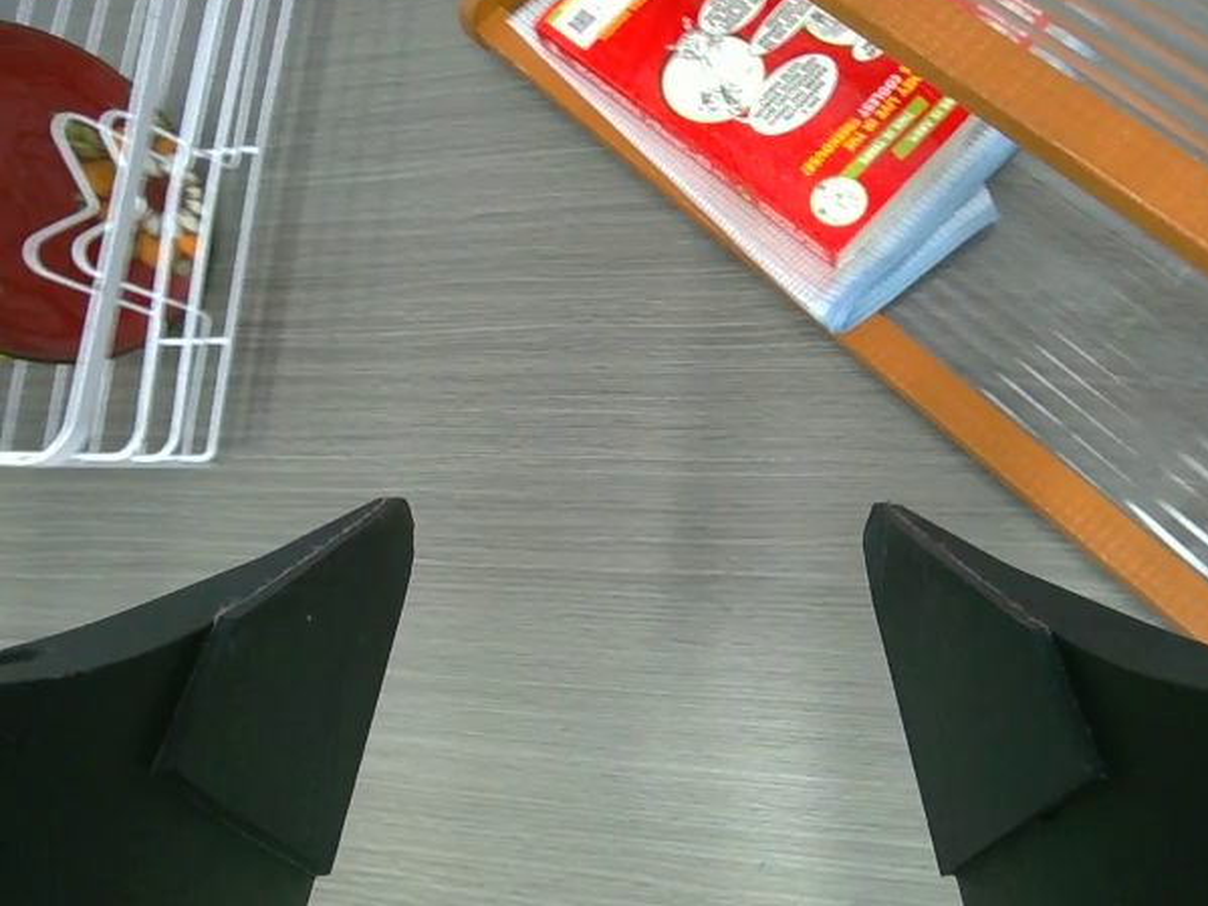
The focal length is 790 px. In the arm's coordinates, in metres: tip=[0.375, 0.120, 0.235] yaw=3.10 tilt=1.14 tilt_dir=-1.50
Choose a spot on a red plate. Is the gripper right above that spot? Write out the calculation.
Red plate: pixel (51, 77)
Spot straight below the gripper: (747, 578)
Offset right in the image ~ -0.313 m
Offset up in the image ~ 0.227 m
Image right, in the arm's axes = (cos(yaw), sin(yaw)) = (cos(3.10), sin(3.10)) = (-0.999, 0.042)
Image up, in the arm's axes = (-sin(yaw), cos(yaw)) = (-0.042, -0.999)
Move = offset right * image right + offset up * image up = -0.313 * (-0.999, 0.042) + 0.227 * (-0.042, -0.999) = (0.303, -0.240) m
New position = tip + move = (0.375, 0.120) + (0.303, -0.240) = (0.678, -0.120) m
Distance to move = sqrt(0.303**2 + (-0.240)**2) = 0.387 m
Lined up (within 0.02 m)? 0.387 >= 0.02, so no
